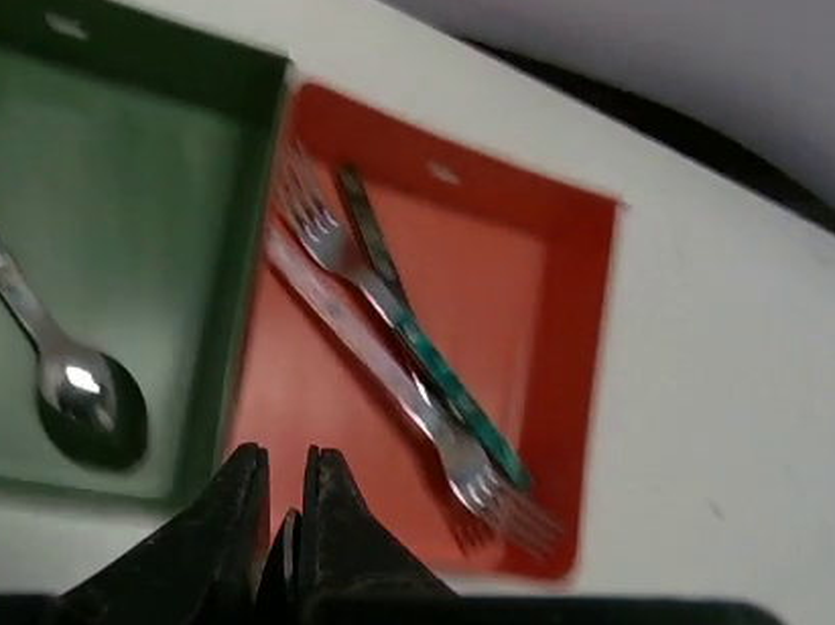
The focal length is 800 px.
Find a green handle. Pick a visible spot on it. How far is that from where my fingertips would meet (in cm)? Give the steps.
Where the fingertips would meet: pixel (291, 464), depth ≈ 14.9 cm
Green handle: pixel (423, 348), depth ≈ 40.3 cm
Ahead = object depth − fingertip depth = 40.3 − 14.9 = 25.4 cm
Right of the fingertips ≈ 5.8 cm
Down from the fingertips ≈ -3.0 cm
Distance = √(ahead² + right² + down²) = √(25.4² + 5.8² + (-3.0)²) = 26.2 cm
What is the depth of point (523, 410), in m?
0.44
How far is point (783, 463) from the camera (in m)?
0.52
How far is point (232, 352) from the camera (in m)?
0.35
